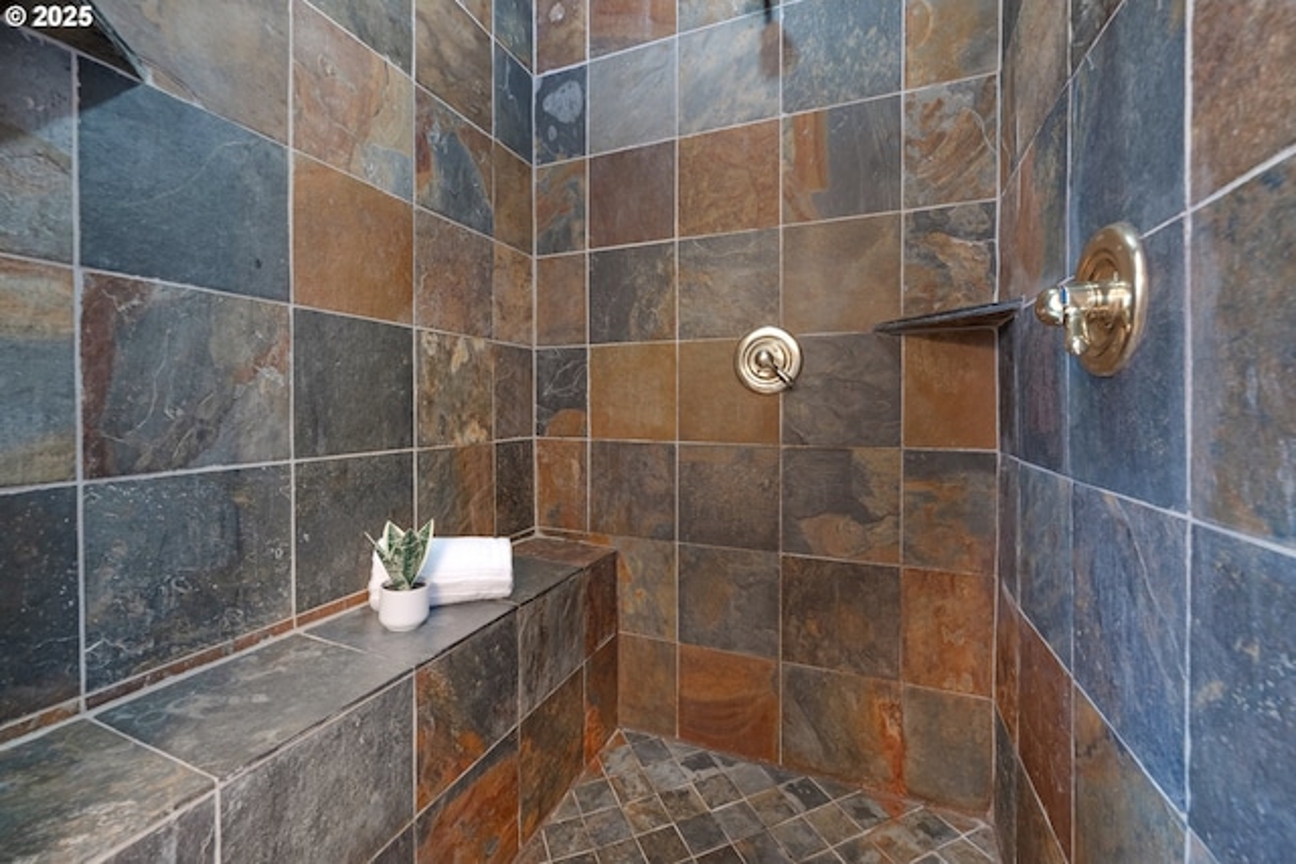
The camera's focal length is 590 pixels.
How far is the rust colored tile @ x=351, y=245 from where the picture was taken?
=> I'd say 45.5in.
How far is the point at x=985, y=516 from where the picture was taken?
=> I'd say 50.5in.
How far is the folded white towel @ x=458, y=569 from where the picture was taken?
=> I'd say 46.8in.
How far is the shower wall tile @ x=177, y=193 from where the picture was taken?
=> I'd say 35.7in.
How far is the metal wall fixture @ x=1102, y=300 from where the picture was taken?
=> I'd say 28.5in.
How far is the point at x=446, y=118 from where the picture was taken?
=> I'd say 54.3in.
